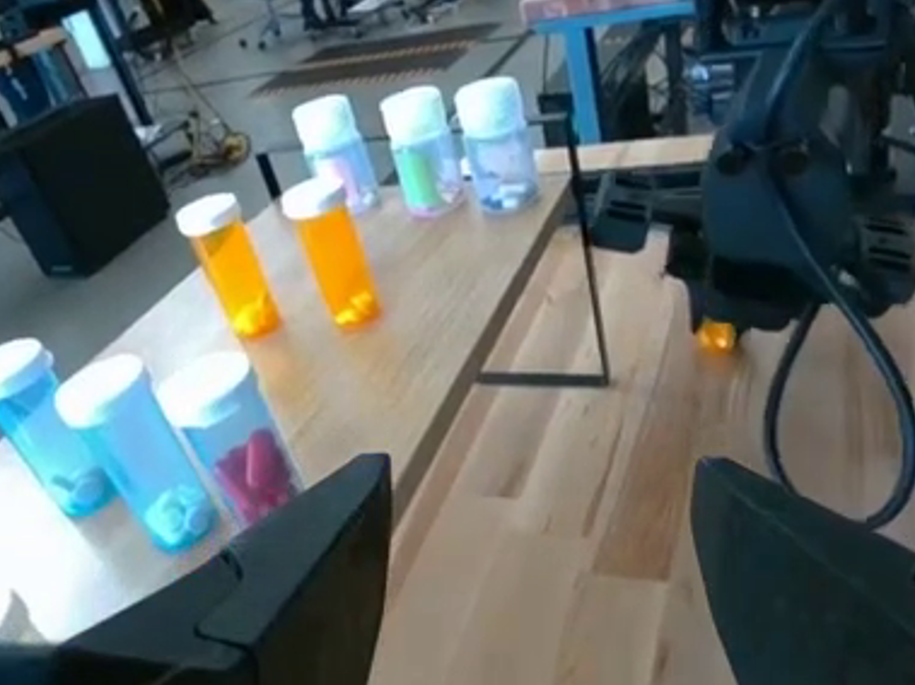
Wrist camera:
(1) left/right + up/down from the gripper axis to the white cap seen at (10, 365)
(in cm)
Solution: Aligning the claw with the white cap seen at (10, 365) in the gripper frame takes 16.7 centimetres to the left and 3.4 centimetres down.
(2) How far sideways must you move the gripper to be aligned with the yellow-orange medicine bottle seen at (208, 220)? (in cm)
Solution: Looks like 12.8 centimetres to the left.
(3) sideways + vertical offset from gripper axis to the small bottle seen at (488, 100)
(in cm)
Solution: The gripper should go 1.0 centimetres to the left and 4.4 centimetres up.
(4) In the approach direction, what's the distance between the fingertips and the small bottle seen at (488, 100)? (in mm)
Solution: Something like 314 millimetres.
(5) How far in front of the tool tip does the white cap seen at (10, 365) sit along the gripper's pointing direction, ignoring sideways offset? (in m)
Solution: 0.143 metres ahead.
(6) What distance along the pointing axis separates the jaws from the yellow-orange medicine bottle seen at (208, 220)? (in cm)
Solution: 23.5 centimetres ahead.
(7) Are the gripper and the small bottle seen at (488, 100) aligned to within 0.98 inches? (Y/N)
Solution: N.
